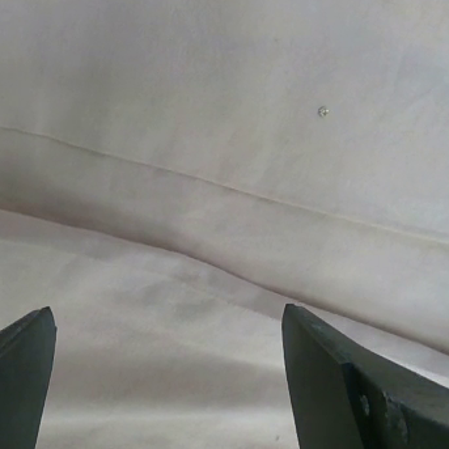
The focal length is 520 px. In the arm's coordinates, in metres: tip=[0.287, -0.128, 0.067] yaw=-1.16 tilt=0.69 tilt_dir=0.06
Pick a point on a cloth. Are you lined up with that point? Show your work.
Cloth: pixel (3, 130)
Spot straight below the gripper: (129, 274)
Gap right in the picture ≈ -0.043 m
Gap up in the picture ≈ 0.055 m
Picture right, in the arm's axes = (cos(yaw), sin(yaw)) = (cos(-1.16), sin(-1.16)) = (0.399, -0.917)
Picture up, in the arm's axes = (-sin(yaw), cos(yaw)) = (0.917, 0.399)
Move = gap right * picture right + gap up * picture up = -0.043 * (0.399, -0.917) + 0.055 * (0.917, 0.399) = (0.033, 0.061) m
Goal = tip + move = (0.287, -0.128) + (0.033, 0.061) = (0.320, -0.067) m
Length of the move = sqrt(0.033^2 + 0.061^2) = 0.069 m
Lined up (within 0.02 m)? 0.069 >= 0.02, so no
